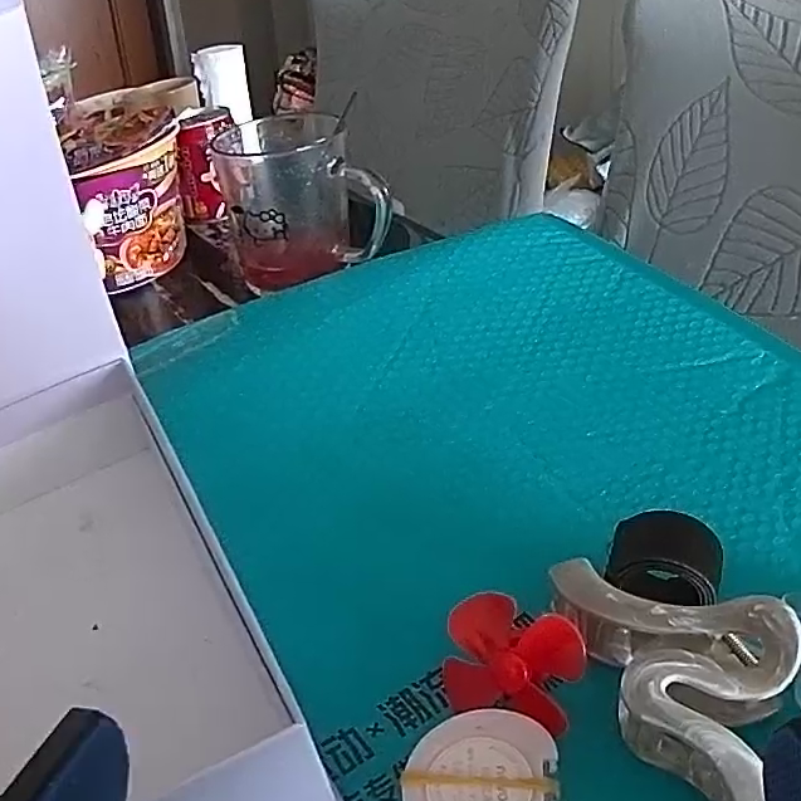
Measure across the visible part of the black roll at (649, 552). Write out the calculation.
Actual size ≈ 4.2 cm
Endpoints: (610, 543), (723, 570)
Apparent size = √((723 - 610)² + (570 - 543)²) = 116 px
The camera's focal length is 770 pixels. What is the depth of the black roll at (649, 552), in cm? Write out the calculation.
Depth = focal length × actual size / apparent size = 770 × 4.2 / 116 = 27.9 cm
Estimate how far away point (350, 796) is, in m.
0.240
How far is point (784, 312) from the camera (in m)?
0.511
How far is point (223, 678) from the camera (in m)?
0.273
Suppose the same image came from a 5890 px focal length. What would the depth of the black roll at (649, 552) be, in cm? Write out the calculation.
Depth = focal length × actual size / apparent size = 5890 × 4.2 / 116 = 213.3 cm
